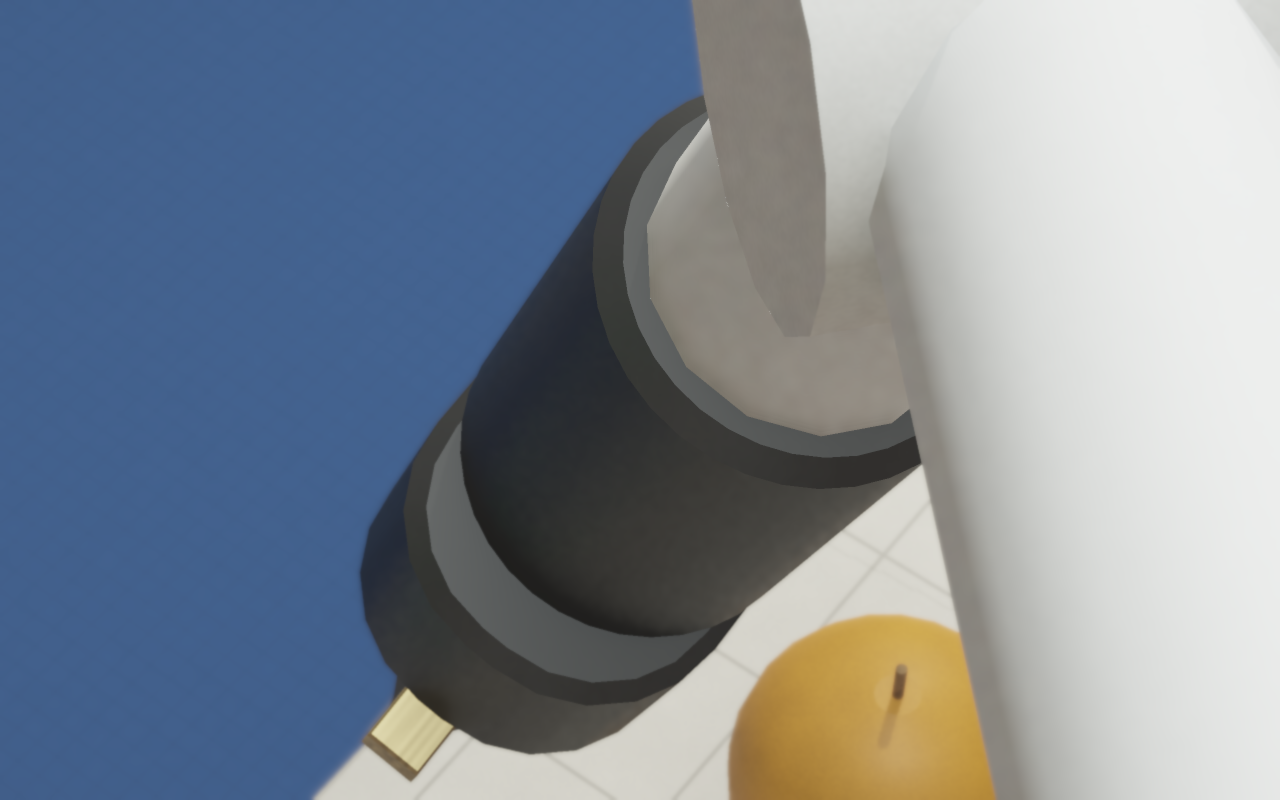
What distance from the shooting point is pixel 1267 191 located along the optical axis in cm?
24.8

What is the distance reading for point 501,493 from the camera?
410 mm

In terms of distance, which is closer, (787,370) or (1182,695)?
(1182,695)

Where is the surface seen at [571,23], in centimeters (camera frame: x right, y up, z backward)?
(-4.7, 26.0, -206.4)

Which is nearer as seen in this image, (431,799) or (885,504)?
(431,799)

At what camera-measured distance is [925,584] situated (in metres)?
0.725

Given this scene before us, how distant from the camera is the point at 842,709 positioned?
24.81 inches

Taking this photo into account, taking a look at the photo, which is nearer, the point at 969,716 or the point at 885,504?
the point at 969,716

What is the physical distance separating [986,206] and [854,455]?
0.107 meters

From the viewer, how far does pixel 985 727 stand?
0.747ft

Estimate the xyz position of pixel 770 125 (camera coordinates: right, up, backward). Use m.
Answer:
(0.013, 0.027, -0.292)

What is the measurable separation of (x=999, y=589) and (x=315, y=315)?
1693mm

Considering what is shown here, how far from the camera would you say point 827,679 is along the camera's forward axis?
0.636 metres

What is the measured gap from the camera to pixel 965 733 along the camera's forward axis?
628mm

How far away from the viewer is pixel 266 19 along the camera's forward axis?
206.3 cm

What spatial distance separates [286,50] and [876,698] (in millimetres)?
1476

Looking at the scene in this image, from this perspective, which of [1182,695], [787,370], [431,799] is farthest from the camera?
[431,799]

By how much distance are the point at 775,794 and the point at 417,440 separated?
1224mm

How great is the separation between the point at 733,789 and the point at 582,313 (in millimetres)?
300

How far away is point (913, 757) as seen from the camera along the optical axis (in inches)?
24.56

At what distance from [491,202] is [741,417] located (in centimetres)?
161.7

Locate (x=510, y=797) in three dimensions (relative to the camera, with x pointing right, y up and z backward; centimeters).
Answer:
(-3.0, -9.1, -68.8)

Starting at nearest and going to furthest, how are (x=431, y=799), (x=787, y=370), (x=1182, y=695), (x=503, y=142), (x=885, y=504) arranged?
(x=1182, y=695) < (x=787, y=370) < (x=431, y=799) < (x=885, y=504) < (x=503, y=142)
